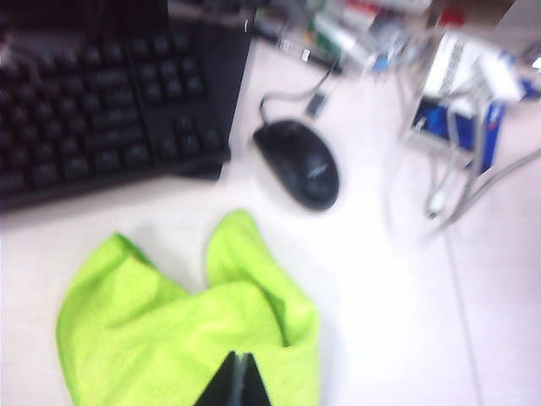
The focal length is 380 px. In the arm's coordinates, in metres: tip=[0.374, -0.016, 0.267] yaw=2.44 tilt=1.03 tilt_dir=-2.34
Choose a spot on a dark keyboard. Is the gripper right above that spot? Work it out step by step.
Dark keyboard: at (107, 113)
Spot straight below the gripper: (227, 402)
Gap right in the picture: about -0.123 m
Gap up in the picture: about 0.218 m
Picture right, in the arm's axes = (cos(yaw), sin(yaw)) = (cos(2.44), sin(2.44)) = (-0.764, 0.645)
Picture up, in the arm's axes = (-sin(yaw), cos(yaw)) = (-0.645, -0.764)
Move = gap right * picture right + gap up * picture up = -0.123 * (-0.764, 0.645) + 0.218 * (-0.645, -0.764) = (-0.047, -0.246) m
Goal = tip + move = (0.374, -0.016) + (-0.047, -0.246) = (0.327, -0.262) m
Length of the move = sqrt((-0.047)^2 + (-0.246)^2) = 0.250 m
Lined up (within 0.02 m)? 0.250 >= 0.02, so no
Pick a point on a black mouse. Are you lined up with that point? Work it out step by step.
Black mouse: at (297, 156)
Spot straight below the gripper: (227, 402)
Gap right in the picture: about 0.048 m
Gap up in the picture: about 0.207 m
Picture right, in the arm's axes = (cos(yaw), sin(yaw)) = (cos(2.44), sin(2.44)) = (-0.764, 0.645)
Picture up, in the arm's axes = (-sin(yaw), cos(yaw)) = (-0.645, -0.764)
Move = gap right * picture right + gap up * picture up = 0.048 * (-0.764, 0.645) + 0.207 * (-0.645, -0.764) = (-0.170, -0.127) m
Goal = tip + move = (0.374, -0.016) + (-0.170, -0.127) = (0.204, -0.143) m
Length of the move = sqrt((-0.170)^2 + (-0.127)^2) = 0.212 m
Lined up (within 0.02 m)? 0.212 >= 0.02, so no
